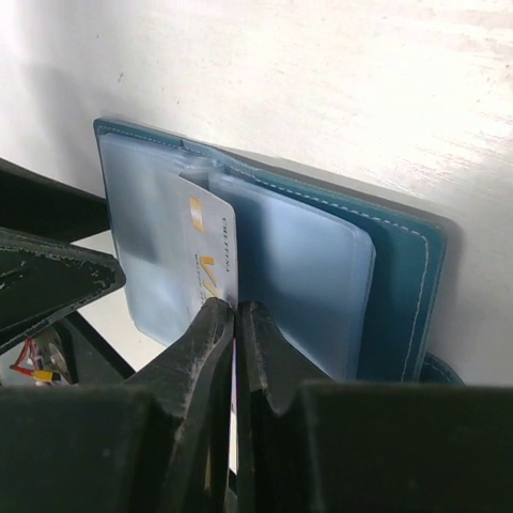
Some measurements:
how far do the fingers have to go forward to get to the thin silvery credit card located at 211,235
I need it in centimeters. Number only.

1.9

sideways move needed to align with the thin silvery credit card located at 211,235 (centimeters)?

left by 0.8

